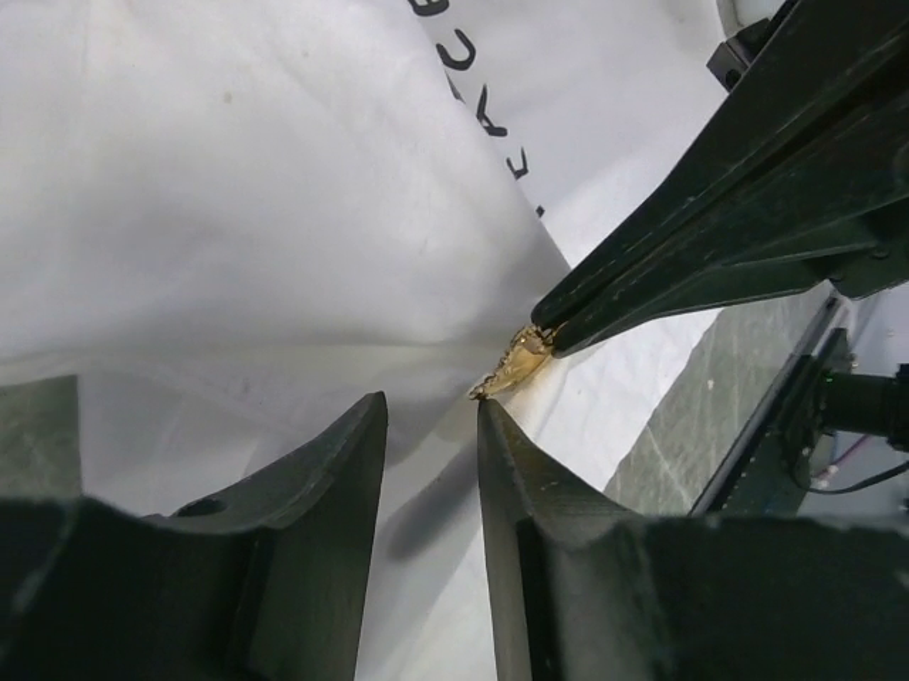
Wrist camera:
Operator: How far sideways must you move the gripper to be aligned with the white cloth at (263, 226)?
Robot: 2.2 inches left, approximately.
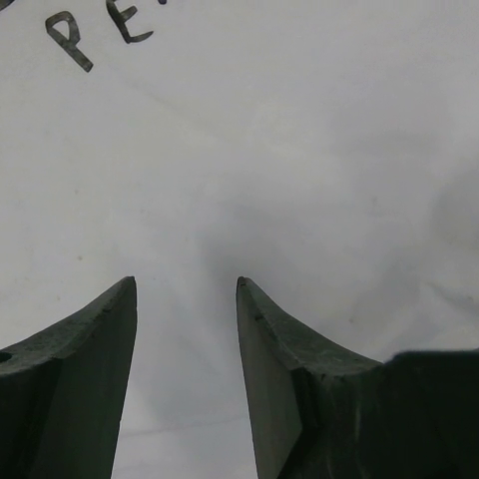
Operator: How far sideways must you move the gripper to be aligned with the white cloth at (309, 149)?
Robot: 2.5 inches right, approximately.
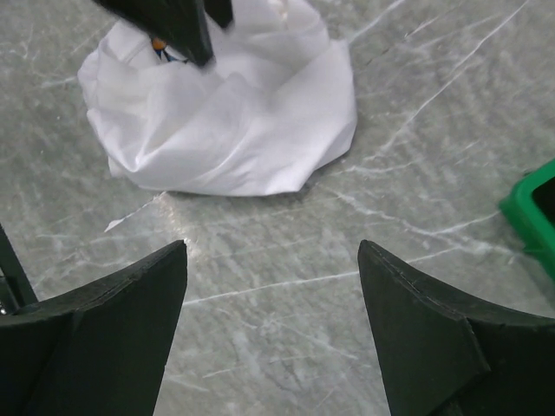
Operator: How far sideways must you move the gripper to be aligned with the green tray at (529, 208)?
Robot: 8.3 inches right, approximately.
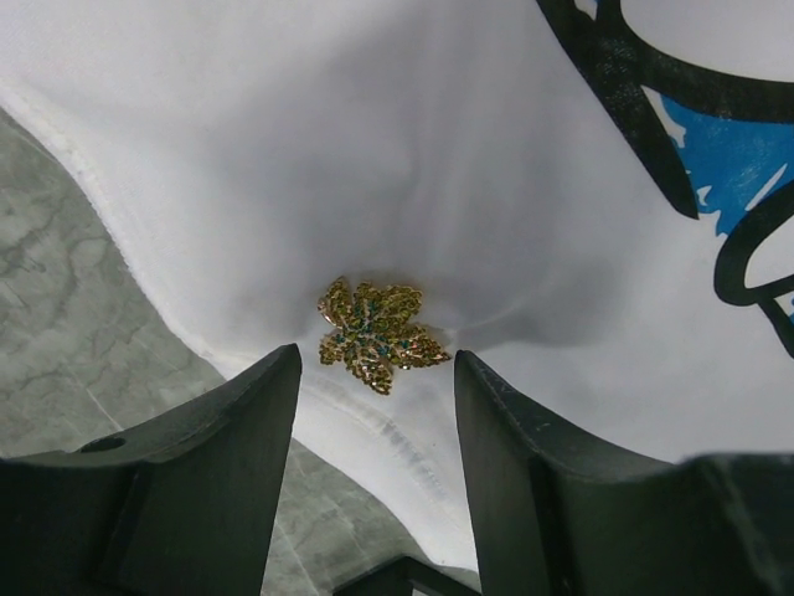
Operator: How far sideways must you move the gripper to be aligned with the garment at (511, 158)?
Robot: 1.3 inches right, approximately.
